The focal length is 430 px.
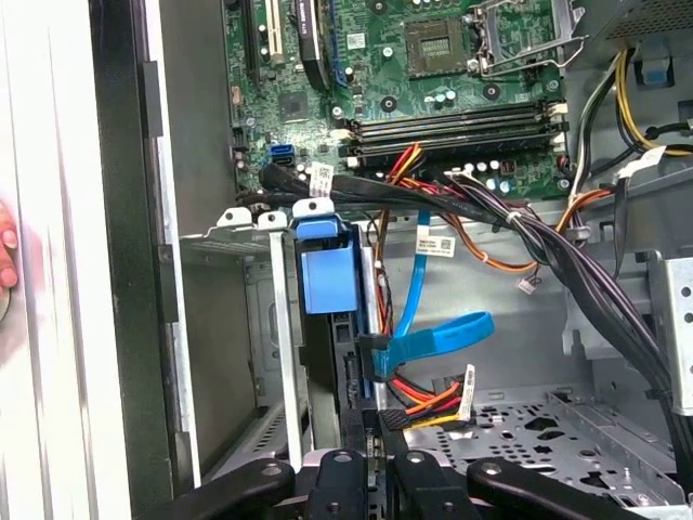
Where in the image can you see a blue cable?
[439,339]

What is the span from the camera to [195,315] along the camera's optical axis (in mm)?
229

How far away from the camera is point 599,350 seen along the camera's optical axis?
0.263 metres

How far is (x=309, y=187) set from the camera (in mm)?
253

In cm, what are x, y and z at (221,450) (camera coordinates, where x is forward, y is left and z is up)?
(23.5, 6.7, -10.2)

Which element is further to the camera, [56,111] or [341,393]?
[56,111]

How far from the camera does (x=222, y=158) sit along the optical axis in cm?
29.1

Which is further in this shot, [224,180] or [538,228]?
[224,180]

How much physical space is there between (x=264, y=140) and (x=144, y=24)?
5.95 inches

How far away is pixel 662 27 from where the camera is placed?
26.8 centimetres

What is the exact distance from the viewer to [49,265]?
1.183ft

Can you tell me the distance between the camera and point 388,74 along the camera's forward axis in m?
0.319

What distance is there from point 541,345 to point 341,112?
231mm

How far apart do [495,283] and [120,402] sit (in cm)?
26.0

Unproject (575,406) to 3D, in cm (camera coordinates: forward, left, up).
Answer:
(29.9, -16.3, -10.0)

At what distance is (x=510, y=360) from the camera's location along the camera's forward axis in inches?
12.77

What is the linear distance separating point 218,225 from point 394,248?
0.176m

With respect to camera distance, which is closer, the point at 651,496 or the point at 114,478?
the point at 651,496
